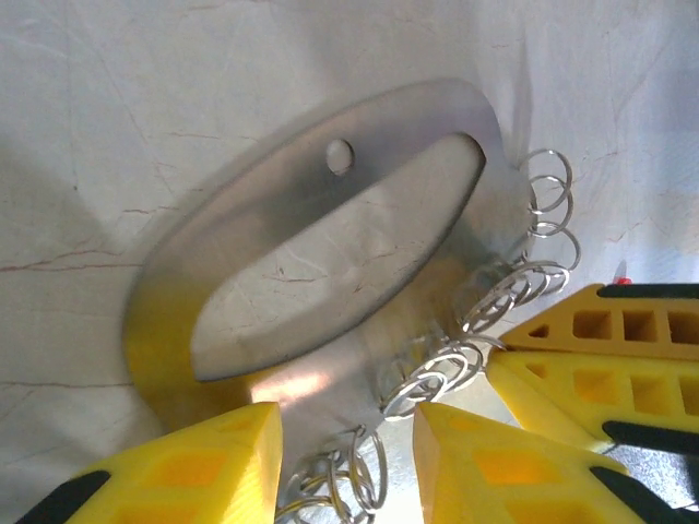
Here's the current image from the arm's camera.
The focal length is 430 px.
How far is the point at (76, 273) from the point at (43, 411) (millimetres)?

About 24 mm apart.

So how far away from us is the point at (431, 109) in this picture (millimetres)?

The point at (431, 109) sits about 117 mm away.

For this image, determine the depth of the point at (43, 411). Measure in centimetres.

Maybe 7.1 cm.

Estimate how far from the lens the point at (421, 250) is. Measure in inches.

Roughly 5.0 in.

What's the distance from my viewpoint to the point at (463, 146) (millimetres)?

The depth is 129 mm.

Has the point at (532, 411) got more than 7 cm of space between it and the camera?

yes

